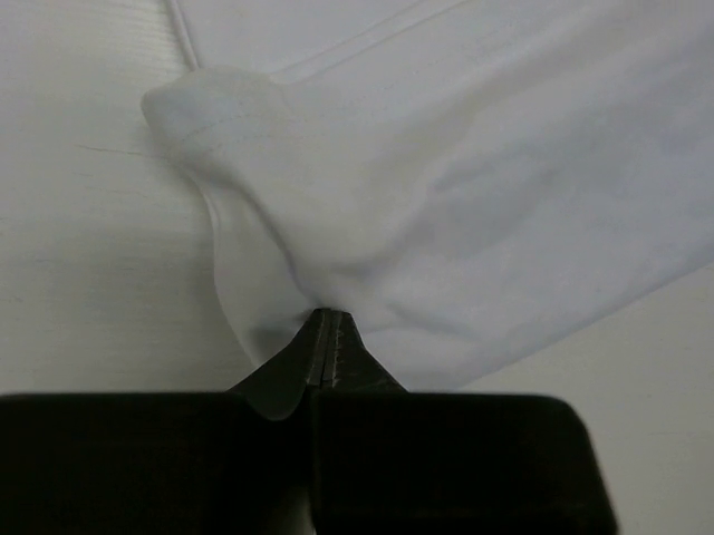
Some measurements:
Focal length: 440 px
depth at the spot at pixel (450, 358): 0.203m
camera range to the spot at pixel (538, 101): 0.181m
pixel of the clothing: (469, 168)
